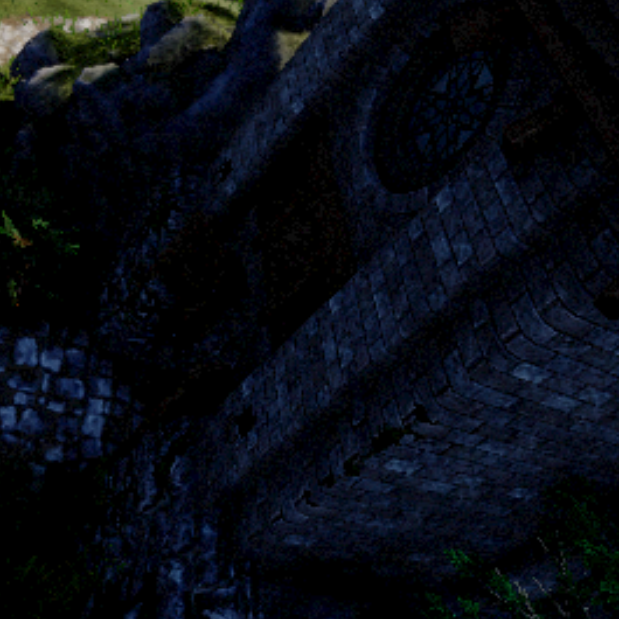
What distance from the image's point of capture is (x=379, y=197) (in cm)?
730

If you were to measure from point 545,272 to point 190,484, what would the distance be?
454cm

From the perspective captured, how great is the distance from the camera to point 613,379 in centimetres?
580

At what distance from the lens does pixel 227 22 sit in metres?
13.5

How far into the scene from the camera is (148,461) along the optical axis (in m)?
8.54

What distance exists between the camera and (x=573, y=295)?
4968 millimetres

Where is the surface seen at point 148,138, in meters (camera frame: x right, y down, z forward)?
(-2.34, -2.58, 11.15)

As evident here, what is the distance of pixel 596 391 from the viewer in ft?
19.4

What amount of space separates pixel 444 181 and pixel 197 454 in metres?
3.95

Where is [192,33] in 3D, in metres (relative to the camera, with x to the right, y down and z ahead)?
(-1.85, -4.50, 11.94)

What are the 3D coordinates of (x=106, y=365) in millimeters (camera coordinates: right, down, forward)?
(-2746, 718, 10714)

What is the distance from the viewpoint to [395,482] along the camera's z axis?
666 cm

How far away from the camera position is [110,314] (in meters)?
10.7

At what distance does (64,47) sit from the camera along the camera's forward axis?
1327 centimetres
